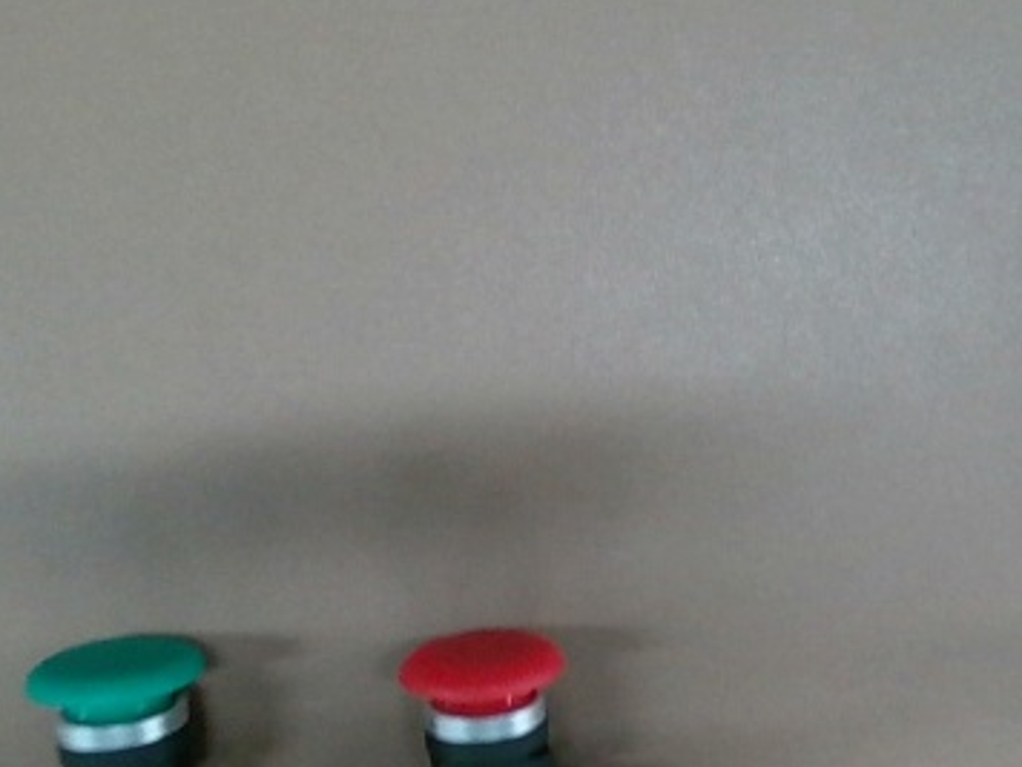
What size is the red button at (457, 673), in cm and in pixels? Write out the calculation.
Physical size ≈ 3.8 cm
Edges: (400, 673), (561, 673)
Apparent size = 561 - 400 = 161 px
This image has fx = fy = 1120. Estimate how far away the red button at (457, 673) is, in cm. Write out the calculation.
Depth = focal length × physical size / apparent size = 1120 × 3.8 / 161 = 26.4 cm
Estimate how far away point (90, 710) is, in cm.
25.6
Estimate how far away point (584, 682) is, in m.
0.288
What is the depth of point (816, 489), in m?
0.281
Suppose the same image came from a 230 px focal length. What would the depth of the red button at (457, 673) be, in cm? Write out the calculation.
Depth = focal length × physical size / apparent size = 230 × 3.8 / 161 = 5.4 cm
